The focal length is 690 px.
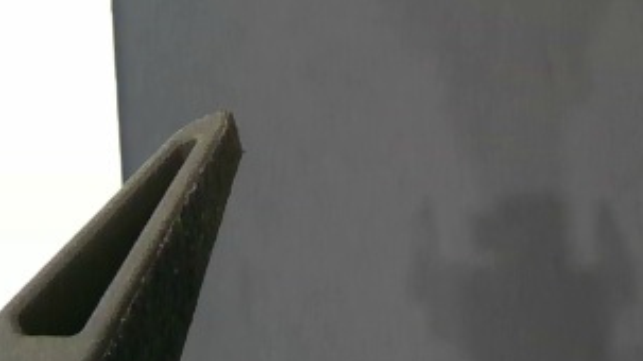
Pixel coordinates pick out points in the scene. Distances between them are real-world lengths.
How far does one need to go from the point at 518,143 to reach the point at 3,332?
368 mm

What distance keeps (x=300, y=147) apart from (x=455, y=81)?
0.108 metres

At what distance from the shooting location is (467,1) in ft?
1.382

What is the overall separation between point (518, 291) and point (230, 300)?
0.187 m

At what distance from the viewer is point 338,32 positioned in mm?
445

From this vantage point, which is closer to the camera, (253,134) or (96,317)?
(96,317)

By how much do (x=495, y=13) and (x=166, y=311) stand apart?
36.5cm

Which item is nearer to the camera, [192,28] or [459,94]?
[459,94]

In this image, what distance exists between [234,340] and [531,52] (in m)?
0.266

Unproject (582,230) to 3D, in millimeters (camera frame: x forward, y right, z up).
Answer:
(404, 160, -31)

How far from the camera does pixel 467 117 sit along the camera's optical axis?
0.423m

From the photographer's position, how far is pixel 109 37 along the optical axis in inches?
19.50

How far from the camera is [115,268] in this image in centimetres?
9.7

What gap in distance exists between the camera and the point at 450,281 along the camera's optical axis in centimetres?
42.8

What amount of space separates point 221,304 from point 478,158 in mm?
193

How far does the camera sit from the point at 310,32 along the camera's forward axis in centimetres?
45.0

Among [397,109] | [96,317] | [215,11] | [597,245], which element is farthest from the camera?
[215,11]

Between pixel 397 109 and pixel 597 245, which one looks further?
pixel 397 109

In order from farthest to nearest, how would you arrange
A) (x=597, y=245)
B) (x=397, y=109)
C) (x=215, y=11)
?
(x=215, y=11) > (x=397, y=109) > (x=597, y=245)

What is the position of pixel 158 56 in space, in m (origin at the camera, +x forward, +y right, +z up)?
(0.480, -0.105, 0.083)

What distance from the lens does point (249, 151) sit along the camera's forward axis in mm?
464

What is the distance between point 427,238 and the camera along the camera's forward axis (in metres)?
0.431

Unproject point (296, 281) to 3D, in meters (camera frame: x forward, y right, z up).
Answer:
(0.456, -0.014, -0.065)
